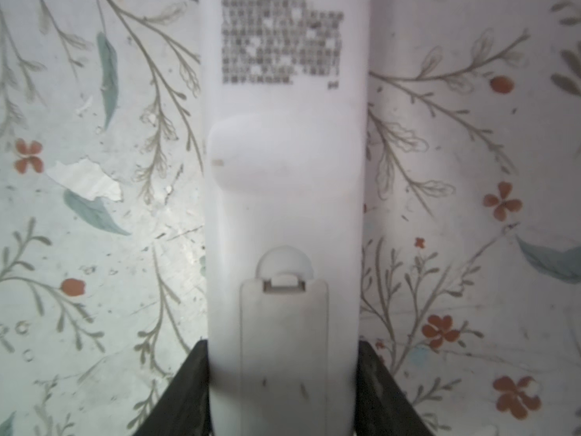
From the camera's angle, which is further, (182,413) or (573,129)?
(573,129)

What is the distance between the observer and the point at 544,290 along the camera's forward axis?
0.099m

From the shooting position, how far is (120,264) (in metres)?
0.108

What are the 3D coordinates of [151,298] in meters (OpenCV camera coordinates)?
(-0.058, 0.031, 0.109)

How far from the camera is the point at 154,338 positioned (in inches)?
4.35

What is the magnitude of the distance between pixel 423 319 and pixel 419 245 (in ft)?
0.087

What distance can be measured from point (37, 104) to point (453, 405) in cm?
20.0

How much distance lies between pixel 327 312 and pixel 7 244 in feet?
0.450

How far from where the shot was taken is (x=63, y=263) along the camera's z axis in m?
0.110

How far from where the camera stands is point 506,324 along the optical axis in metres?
0.101

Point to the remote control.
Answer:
(285,182)

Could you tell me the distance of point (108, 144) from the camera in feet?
0.340

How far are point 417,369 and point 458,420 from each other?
24 mm

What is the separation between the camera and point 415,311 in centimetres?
10.3

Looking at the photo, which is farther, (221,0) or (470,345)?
(470,345)

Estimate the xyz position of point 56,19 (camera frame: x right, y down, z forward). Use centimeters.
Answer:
(-9.4, -7.5, 10.0)

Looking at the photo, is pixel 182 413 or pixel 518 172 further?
pixel 518 172

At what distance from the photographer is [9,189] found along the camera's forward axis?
10.8cm
